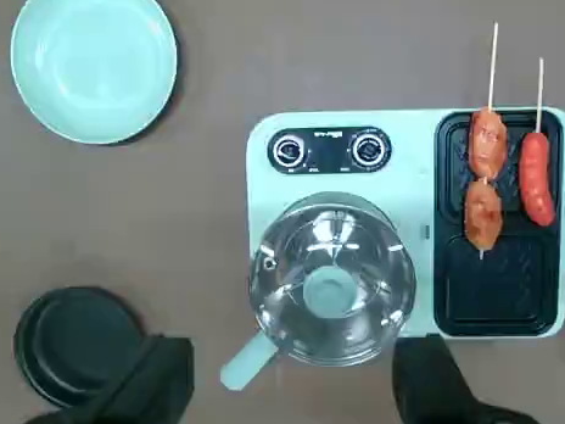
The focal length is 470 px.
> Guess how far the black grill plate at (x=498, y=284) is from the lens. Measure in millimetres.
507 millimeters
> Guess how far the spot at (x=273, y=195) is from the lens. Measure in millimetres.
526 millimeters
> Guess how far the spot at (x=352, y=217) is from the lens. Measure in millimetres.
432 millimeters
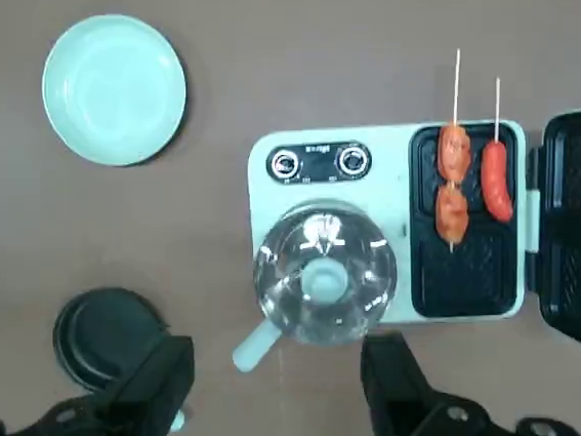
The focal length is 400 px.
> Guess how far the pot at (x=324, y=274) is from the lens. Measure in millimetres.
403 millimeters
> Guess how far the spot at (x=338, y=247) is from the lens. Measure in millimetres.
421 millimeters
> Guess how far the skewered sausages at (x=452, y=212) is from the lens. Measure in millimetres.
479 millimeters
